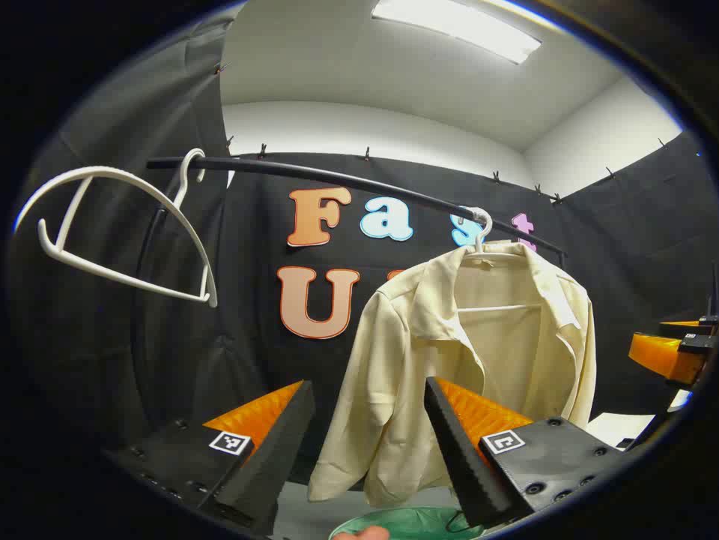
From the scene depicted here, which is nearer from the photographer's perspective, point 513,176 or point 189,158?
point 189,158

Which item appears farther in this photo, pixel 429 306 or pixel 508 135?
pixel 508 135

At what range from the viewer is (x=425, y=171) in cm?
110.9

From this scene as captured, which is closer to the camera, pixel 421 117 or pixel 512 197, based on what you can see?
pixel 512 197

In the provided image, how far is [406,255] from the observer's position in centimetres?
98.1

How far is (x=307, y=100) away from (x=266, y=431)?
8.591 feet

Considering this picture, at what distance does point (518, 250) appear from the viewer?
35.3 centimetres

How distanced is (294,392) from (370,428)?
11.39 inches

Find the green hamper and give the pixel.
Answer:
(407, 522)

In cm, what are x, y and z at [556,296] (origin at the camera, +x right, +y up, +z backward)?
(33.7, -5.1, -30.7)

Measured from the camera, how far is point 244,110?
5.223 feet

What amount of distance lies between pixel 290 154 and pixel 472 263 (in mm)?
1172

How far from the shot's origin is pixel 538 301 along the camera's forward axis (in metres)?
0.339

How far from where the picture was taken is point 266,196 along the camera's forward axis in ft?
3.382

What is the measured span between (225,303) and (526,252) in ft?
3.366

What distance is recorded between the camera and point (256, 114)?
159.8 cm

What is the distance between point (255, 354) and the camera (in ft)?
2.922

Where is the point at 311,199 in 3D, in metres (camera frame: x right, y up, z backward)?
(-0.224, 0.365, -1.043)
